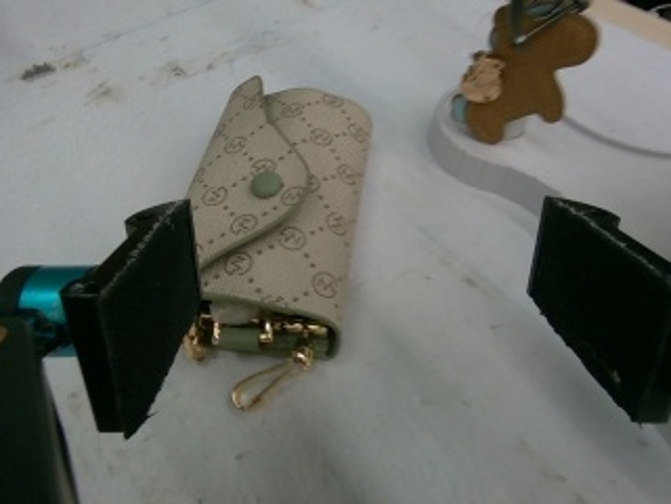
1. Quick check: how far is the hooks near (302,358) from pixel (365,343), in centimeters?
2.3 cm
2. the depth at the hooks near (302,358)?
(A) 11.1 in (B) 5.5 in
B
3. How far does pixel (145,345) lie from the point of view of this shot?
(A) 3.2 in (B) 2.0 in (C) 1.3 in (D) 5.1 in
A
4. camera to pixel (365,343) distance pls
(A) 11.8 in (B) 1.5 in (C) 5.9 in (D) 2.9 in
C
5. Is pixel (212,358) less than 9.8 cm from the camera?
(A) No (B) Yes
A
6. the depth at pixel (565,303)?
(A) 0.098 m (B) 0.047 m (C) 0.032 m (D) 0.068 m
A
